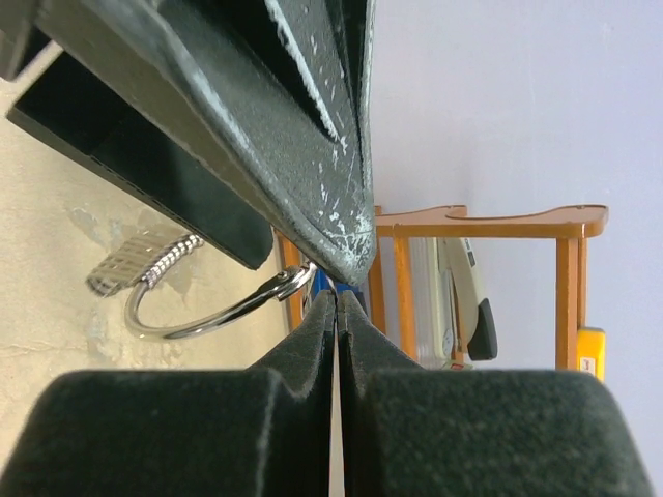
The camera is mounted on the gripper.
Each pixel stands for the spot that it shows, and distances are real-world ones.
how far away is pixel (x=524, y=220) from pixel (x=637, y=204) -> 19.9 centimeters
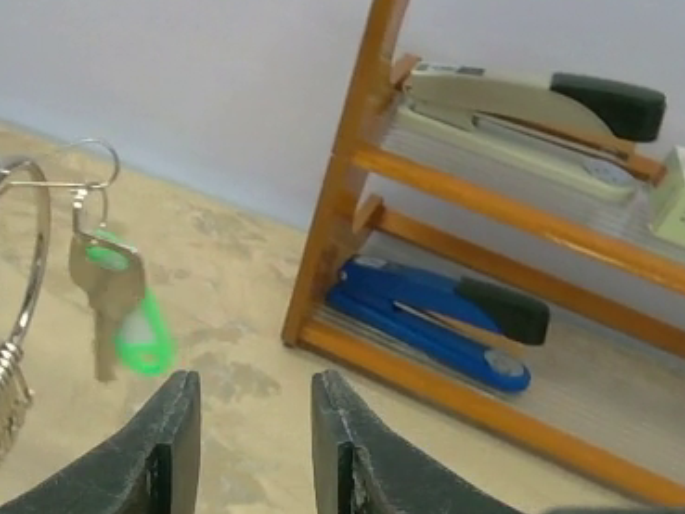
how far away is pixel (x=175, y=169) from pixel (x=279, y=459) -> 33.4 centimeters
